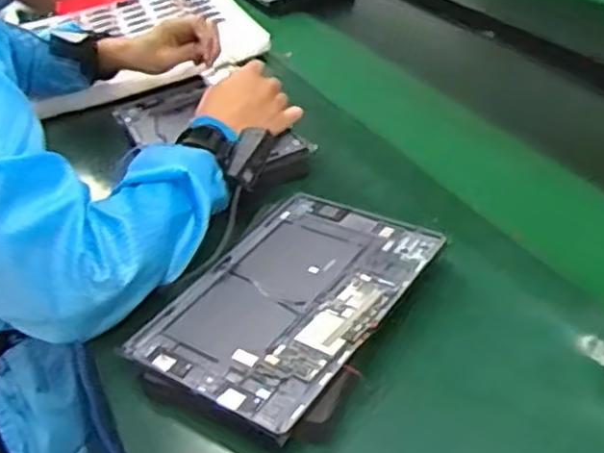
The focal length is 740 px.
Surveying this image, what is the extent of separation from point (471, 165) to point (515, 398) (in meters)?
1.327

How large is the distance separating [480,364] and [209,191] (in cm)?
28.5

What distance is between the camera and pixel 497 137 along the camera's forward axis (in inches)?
70.21

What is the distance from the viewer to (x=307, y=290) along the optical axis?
0.619m

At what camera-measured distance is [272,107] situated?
32.16 inches

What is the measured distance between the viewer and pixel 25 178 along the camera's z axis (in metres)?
0.559

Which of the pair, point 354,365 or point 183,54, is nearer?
point 354,365

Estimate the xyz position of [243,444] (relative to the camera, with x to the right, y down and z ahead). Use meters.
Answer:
(-0.041, 0.154, 0.525)

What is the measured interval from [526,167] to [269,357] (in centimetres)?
147.6

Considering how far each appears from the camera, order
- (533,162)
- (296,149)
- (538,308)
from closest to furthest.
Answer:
(538,308) → (296,149) → (533,162)

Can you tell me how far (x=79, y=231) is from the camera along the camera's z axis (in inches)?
23.40

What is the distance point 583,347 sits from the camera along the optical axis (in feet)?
1.900

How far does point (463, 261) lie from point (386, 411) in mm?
174

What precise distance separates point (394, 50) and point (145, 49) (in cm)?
68.1

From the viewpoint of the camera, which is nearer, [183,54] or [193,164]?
[193,164]

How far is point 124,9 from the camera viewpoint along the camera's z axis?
3.938ft

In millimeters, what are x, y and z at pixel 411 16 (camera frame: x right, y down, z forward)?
(206, -397, 1428)

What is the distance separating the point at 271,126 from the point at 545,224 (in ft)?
4.384

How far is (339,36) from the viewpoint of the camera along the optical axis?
1.332 meters

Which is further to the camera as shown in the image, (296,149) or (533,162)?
(533,162)

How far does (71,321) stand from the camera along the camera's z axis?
1.987 feet

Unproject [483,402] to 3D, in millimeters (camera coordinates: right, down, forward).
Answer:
(128, 125, 542)

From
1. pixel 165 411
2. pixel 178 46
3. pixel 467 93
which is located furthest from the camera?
pixel 467 93
